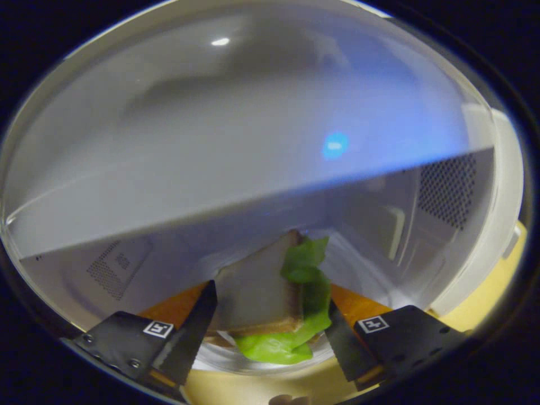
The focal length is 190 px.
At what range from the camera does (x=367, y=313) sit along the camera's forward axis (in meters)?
0.08

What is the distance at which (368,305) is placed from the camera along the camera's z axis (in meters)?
0.09

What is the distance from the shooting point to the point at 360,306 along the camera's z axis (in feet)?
0.31

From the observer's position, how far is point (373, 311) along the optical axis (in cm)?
8.4

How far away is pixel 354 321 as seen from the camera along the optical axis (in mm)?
77
